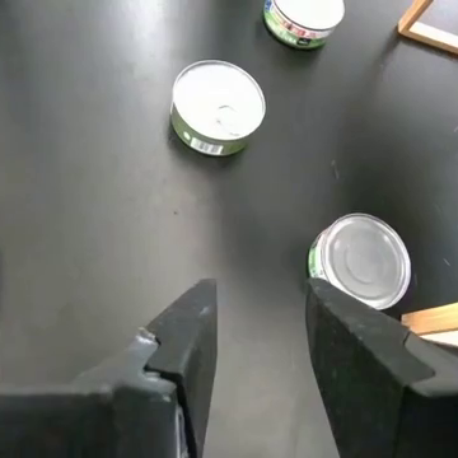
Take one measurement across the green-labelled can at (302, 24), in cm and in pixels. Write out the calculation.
Actual span ≈ 7.7 cm
Edges: (266, 24), (337, 24)
Span in pixels = 337 - 266 = 71 px
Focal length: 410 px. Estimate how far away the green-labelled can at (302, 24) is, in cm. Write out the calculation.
Distance from the camera = focal length × actual span / span in pixels = 410 × 7.7 / 71 = 44.5 cm
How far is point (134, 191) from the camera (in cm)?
36.4
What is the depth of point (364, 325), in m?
0.079
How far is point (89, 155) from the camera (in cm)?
36.5
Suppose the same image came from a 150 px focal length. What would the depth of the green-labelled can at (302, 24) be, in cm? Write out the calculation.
Distance from the camera = focal length × actual span / span in pixels = 150 × 7.7 / 71 = 16.3 cm
